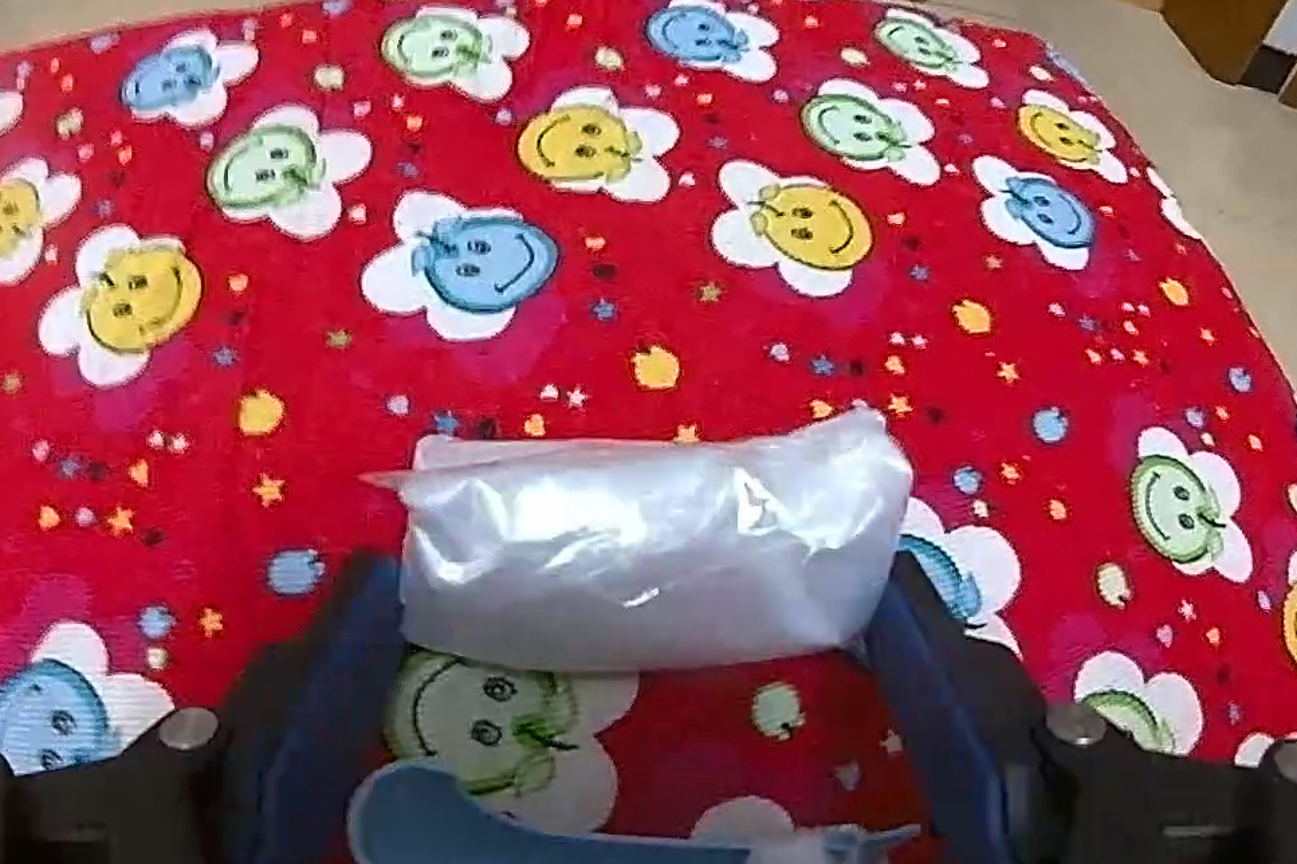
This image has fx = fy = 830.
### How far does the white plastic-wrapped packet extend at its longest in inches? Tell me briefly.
Estimated 2.6 inches.

